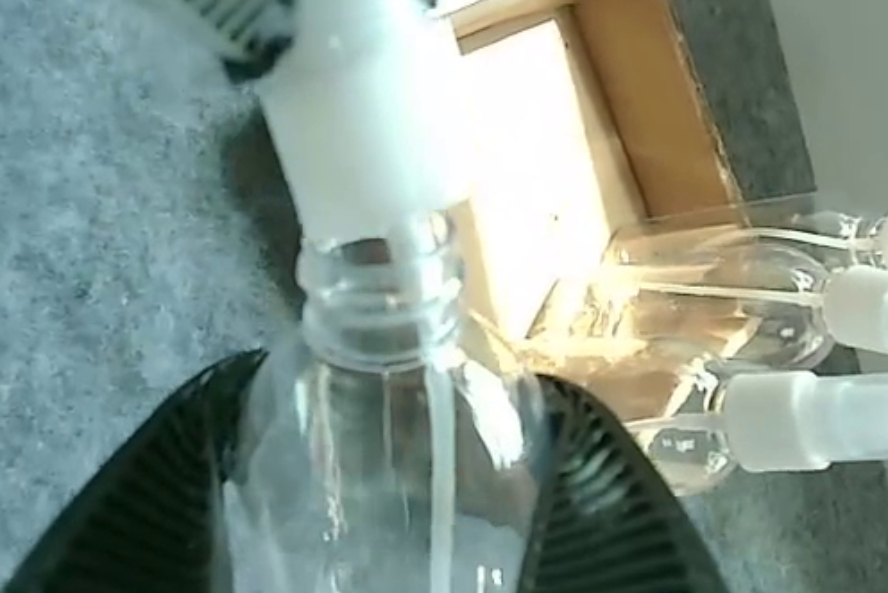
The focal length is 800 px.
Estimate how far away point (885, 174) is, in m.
0.424
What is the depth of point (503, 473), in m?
0.105
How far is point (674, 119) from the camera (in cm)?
33.2
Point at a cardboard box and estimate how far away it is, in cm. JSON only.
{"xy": [622, 119], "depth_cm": 33.8}
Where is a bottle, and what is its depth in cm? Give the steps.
Location: (394, 441)
Edges: (242, 427), (546, 427)
Size in pixels = 546 − 242 = 304 px
Physical size ≈ 4.1 cm
Distance from the camera = focal length × physical size / size in pixels = 800 × 4.1 / 304 = 10.8 cm
